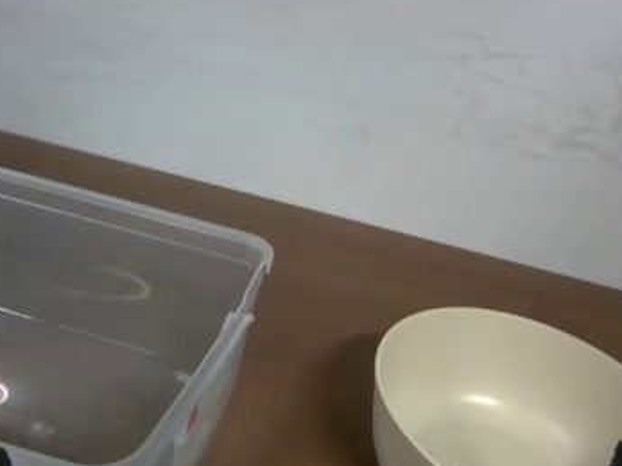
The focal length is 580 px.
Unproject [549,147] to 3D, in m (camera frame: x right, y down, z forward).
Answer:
(0.228, -0.081, 0.566)

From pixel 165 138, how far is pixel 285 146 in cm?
13.8

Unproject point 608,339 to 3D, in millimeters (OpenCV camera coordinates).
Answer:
(262, 94, 511)

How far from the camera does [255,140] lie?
62.8 cm

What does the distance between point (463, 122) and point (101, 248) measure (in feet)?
1.228

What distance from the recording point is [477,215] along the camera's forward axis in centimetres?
60.8

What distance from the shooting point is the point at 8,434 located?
0.974ft

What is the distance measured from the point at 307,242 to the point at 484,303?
0.577 ft

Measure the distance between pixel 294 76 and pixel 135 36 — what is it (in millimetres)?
174

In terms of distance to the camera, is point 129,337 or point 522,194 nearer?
point 129,337

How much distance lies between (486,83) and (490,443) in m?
0.339

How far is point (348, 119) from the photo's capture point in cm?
59.8

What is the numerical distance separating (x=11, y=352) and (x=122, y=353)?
6.7cm

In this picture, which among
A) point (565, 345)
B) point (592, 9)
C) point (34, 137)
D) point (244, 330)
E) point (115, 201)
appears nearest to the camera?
point (244, 330)

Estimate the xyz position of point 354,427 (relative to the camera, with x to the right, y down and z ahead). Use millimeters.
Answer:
(27, 121, 356)

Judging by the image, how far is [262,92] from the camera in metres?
0.606

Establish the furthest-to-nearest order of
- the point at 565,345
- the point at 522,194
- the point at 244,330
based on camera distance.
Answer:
the point at 522,194
the point at 565,345
the point at 244,330

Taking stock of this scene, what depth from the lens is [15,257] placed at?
14.30 inches

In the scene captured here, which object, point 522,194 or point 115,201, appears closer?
point 115,201

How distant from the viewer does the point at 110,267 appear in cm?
35.2

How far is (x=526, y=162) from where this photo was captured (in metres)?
0.576

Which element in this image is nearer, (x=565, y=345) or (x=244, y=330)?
(x=244, y=330)

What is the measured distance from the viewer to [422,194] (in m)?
0.612
